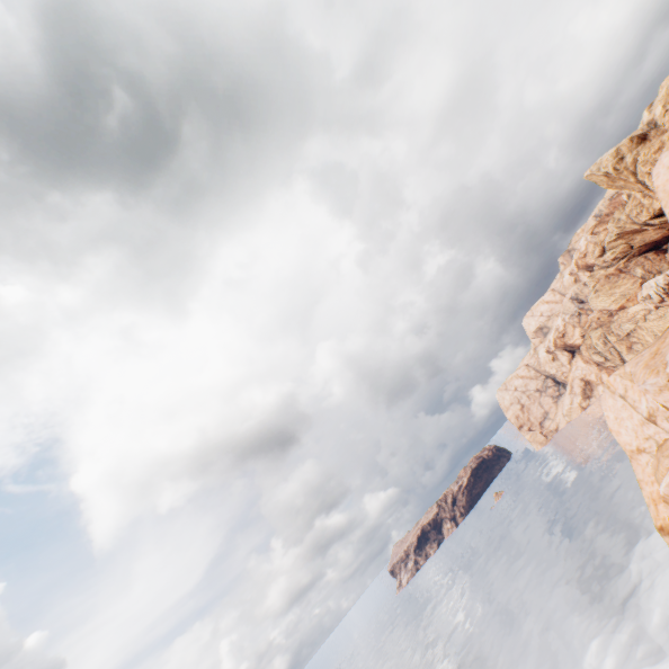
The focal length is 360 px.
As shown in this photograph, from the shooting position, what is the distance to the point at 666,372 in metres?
24.9

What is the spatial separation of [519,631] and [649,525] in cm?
2816

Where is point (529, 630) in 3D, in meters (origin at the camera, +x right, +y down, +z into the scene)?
(31.88, 48.09, 57.47)

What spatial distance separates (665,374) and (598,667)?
38.5 m

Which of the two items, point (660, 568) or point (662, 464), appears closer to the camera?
point (662, 464)

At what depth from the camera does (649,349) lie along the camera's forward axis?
28.9m

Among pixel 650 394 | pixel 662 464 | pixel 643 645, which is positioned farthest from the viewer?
pixel 643 645

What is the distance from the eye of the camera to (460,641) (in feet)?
256

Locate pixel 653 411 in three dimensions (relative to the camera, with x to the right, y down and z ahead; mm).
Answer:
(26879, 6538, 29890)

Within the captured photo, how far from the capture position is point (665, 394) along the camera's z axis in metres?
25.5

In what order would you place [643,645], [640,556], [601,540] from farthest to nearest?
[601,540]
[640,556]
[643,645]

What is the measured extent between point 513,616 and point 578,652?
970 inches

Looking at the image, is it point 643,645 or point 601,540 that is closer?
point 643,645

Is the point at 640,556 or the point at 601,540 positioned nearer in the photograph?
the point at 640,556

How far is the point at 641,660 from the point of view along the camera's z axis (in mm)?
35846

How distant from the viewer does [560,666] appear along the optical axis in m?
45.3

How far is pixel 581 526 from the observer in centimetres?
6796

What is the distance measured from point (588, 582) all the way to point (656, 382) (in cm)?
4597

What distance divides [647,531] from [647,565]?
6834 mm

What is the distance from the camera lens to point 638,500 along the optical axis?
57.8 metres

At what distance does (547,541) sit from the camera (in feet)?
251

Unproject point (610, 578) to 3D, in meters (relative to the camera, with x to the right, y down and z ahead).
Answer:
(38.68, 34.08, 49.36)

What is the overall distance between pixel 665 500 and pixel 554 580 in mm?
66349
